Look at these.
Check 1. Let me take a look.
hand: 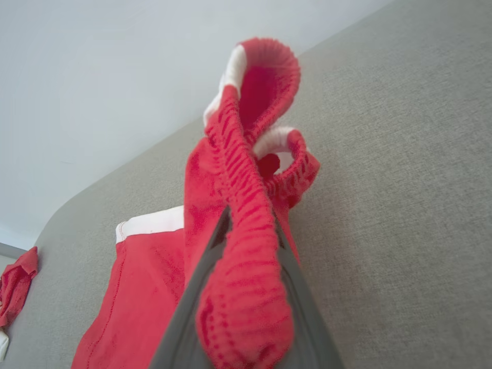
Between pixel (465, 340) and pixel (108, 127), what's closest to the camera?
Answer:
Checking pixel (465, 340) against pixel (108, 127), the one with less depth is pixel (465, 340).
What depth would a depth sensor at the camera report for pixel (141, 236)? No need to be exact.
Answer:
The distance from the camera to pixel (141, 236) is 0.27 metres.
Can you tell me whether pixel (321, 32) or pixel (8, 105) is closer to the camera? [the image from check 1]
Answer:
Comparing pixel (321, 32) with pixel (8, 105), the nearer to the camera is pixel (321, 32).
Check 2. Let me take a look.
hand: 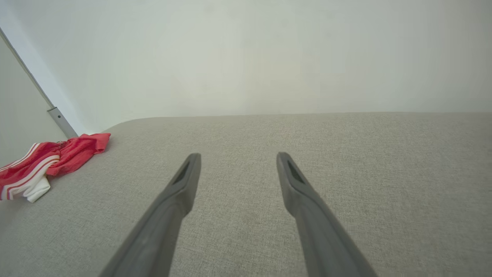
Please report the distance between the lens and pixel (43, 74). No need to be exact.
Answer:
In camera coordinates, pixel (43, 74) has a depth of 0.80 metres.
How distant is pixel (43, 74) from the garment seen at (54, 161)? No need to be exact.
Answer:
Pixel (43, 74) lies at a distance from the garment seen at (54, 161) of about 0.79 metres.
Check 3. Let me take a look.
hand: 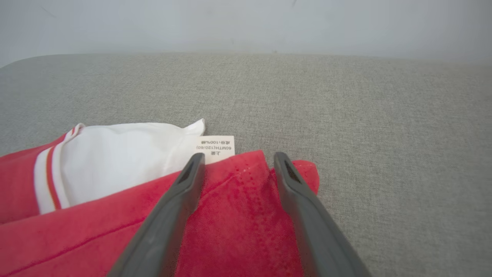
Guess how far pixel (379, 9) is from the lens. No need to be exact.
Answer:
The range from the camera to pixel (379, 9) is 0.28 metres.
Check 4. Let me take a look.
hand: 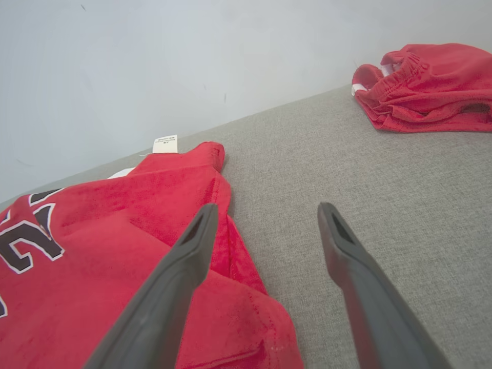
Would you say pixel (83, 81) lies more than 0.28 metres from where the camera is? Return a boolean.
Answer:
True
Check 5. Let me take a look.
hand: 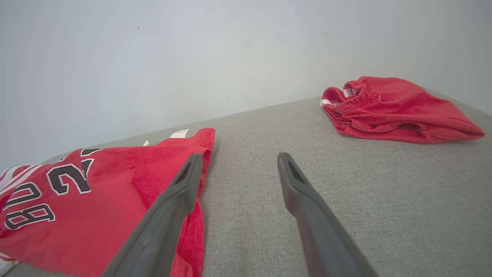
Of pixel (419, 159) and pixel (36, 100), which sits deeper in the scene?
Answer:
As for pixel (419, 159) and pixel (36, 100), the farther away is pixel (36, 100).
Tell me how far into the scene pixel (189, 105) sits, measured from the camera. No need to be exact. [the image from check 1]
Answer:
From the lens, pixel (189, 105) is about 0.53 metres away.
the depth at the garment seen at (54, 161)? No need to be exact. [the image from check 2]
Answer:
Measured from the camera, the garment seen at (54, 161) is 0.34 metres away.
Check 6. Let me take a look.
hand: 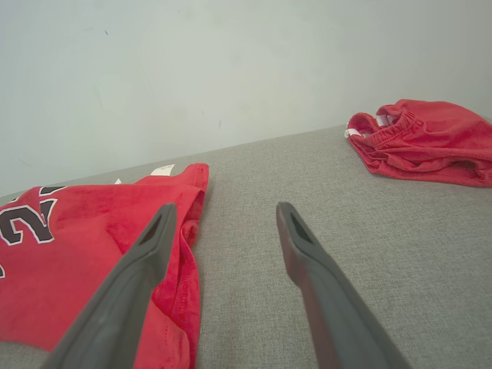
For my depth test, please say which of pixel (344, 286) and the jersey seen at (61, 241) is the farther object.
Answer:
From the camera's viewpoint, the farther of pixel (344, 286) and the jersey seen at (61, 241) is the jersey seen at (61, 241).
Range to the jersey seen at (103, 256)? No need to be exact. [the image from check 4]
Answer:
Measured from the camera, the jersey seen at (103, 256) is 0.20 metres away.
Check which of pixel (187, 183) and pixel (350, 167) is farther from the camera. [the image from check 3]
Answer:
Comparing pixel (187, 183) with pixel (350, 167), the object at greater depth is pixel (350, 167).
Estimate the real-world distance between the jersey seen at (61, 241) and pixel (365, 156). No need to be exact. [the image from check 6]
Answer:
Pixel (365, 156) lies at a distance from the jersey seen at (61, 241) of about 0.33 metres.
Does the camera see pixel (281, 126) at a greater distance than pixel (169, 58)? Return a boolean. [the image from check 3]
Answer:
False
